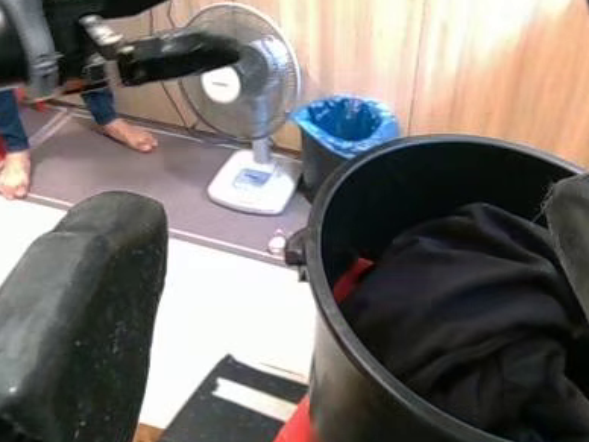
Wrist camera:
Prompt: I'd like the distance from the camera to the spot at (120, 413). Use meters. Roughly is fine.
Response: Maybe 0.07 m.

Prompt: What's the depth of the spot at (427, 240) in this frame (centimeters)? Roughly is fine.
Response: Around 53 cm.

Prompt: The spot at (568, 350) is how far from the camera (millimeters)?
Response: Roughly 474 mm.

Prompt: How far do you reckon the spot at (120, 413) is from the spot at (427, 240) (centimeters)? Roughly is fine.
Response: roughly 48 cm

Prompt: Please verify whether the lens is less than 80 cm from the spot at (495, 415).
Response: yes

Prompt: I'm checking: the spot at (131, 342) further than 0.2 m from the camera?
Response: no

